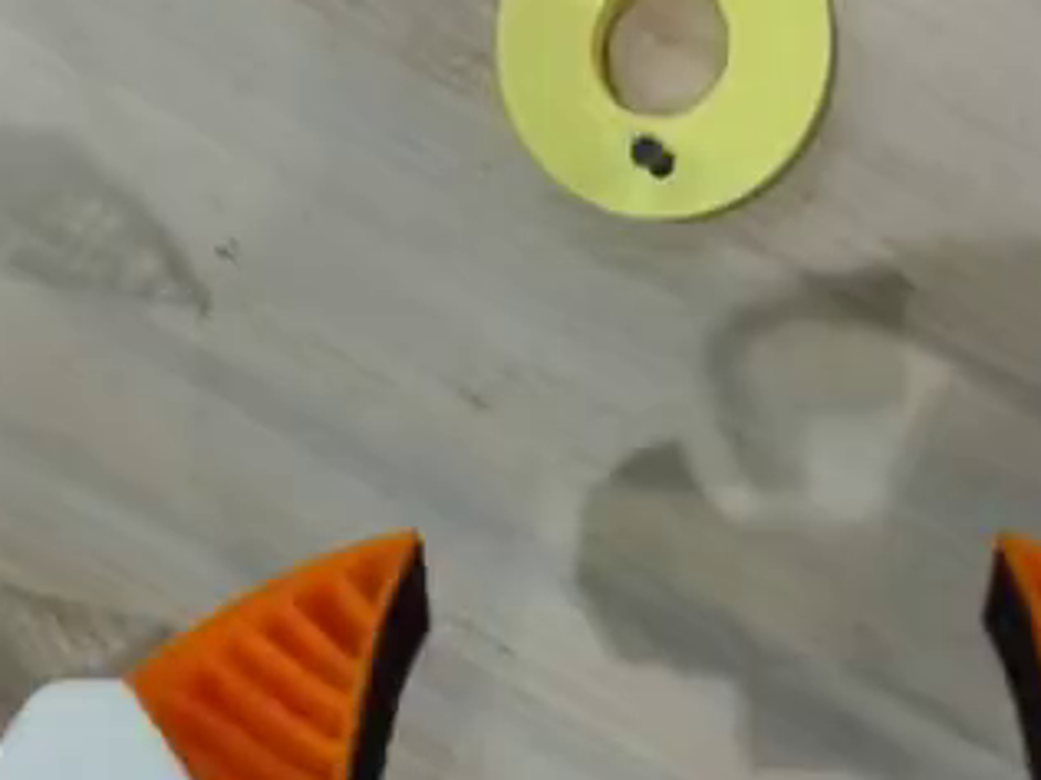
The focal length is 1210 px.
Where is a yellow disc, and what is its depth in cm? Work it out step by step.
Location: (657, 166)
Opposite edges: (499, 70), (828, 70)
Size in pixels = 828 - 499 = 329 px
True size ~ 8.8 cm
Distance = focal length * true size / size in pixels = 1210 * 8.8 / 329 = 32.4 cm
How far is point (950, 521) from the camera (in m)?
0.344
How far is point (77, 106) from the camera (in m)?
0.355
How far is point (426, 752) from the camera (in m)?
0.379
